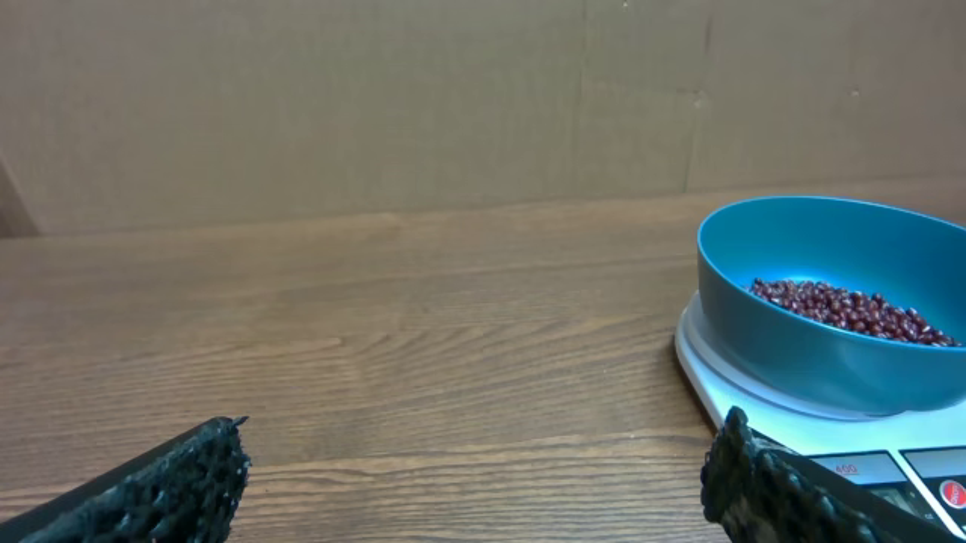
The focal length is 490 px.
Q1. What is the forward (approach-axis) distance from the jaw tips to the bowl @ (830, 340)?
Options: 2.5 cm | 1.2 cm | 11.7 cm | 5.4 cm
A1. 11.7 cm

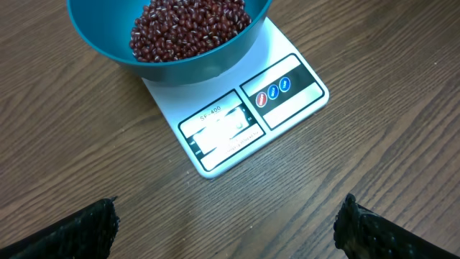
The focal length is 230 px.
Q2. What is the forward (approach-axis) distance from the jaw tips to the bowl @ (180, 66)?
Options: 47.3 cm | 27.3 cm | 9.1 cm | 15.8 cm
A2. 9.1 cm

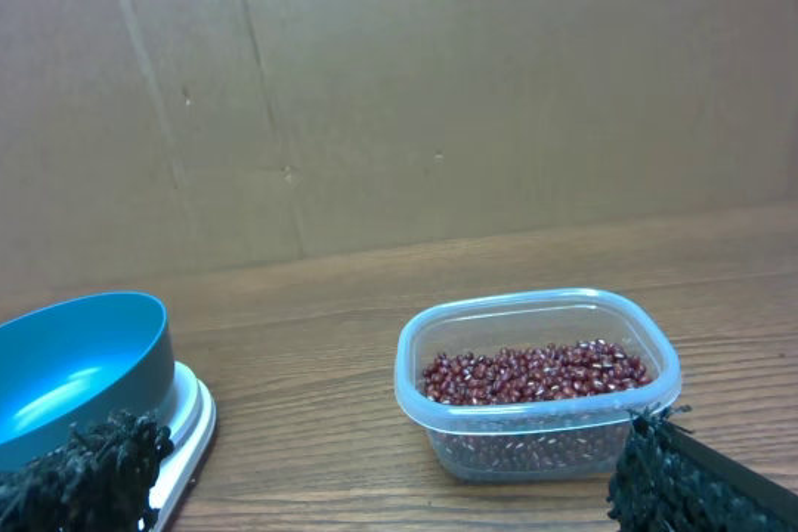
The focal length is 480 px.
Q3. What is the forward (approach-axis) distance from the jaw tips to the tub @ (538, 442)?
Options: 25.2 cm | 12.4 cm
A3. 12.4 cm

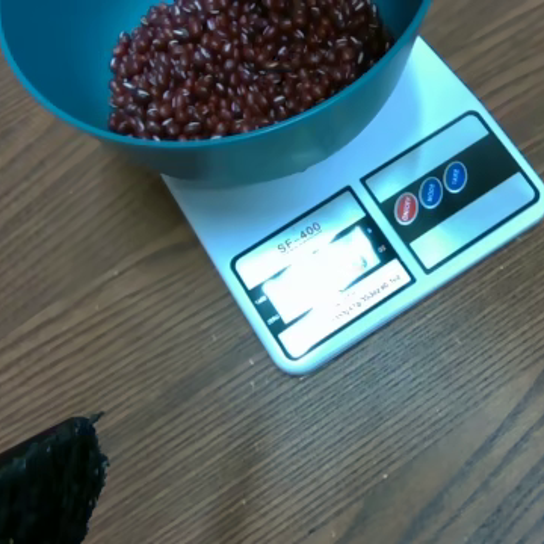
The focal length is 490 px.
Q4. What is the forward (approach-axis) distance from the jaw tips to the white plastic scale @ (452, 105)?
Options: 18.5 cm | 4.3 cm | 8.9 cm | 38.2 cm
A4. 18.5 cm

